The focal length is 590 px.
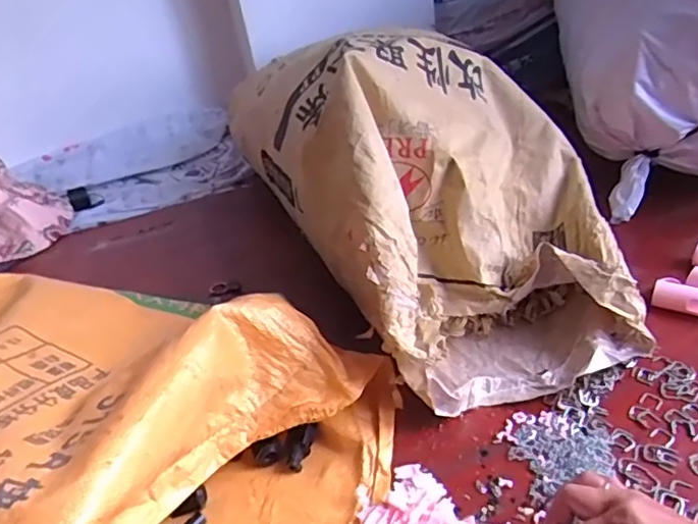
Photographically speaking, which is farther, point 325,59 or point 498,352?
point 325,59

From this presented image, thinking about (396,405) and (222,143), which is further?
(222,143)

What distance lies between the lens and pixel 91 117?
4.043ft

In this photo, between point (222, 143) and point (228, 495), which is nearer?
point (228, 495)

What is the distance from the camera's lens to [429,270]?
706mm

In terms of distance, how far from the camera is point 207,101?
1258 millimetres

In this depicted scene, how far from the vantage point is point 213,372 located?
0.526 metres

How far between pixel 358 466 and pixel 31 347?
341mm

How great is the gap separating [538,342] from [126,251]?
0.650 metres

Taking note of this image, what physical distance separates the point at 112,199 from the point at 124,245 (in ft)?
0.627

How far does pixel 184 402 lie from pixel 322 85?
427 mm

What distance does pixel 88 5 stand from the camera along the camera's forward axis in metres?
1.143

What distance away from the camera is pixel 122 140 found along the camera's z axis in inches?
45.98

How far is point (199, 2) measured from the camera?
1.151 metres

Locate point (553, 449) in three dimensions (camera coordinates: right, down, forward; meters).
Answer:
(0.194, 0.177, 0.548)

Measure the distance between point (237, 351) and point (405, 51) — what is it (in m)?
0.418

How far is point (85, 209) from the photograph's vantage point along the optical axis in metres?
1.112

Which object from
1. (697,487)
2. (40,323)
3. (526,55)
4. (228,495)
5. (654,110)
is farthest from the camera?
(526,55)

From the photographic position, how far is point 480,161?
2.293ft

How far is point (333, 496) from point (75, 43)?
3.350 feet

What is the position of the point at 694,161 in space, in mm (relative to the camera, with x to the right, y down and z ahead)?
(484, -141, 796)

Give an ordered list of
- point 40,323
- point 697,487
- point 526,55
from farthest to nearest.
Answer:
point 526,55, point 40,323, point 697,487

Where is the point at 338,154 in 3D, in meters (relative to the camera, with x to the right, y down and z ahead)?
(-0.010, -0.117, 0.646)
